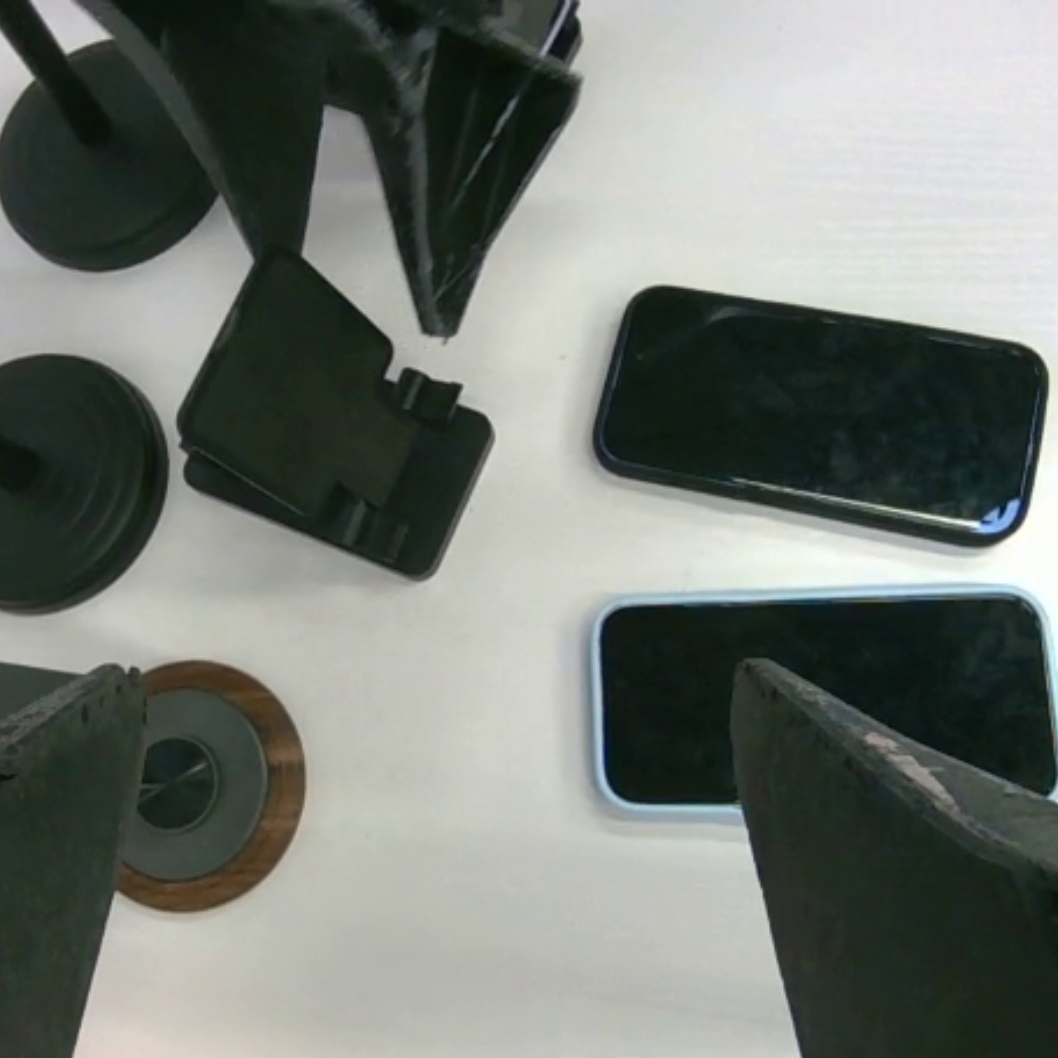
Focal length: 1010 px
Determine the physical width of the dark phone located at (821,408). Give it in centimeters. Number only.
7.6
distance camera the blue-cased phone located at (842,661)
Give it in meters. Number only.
0.339
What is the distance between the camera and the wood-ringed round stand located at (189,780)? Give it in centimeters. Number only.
37.5
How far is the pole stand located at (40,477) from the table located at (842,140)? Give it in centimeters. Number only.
34.9
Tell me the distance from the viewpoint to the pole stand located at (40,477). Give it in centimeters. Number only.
41.3
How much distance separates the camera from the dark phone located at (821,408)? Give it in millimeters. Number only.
361
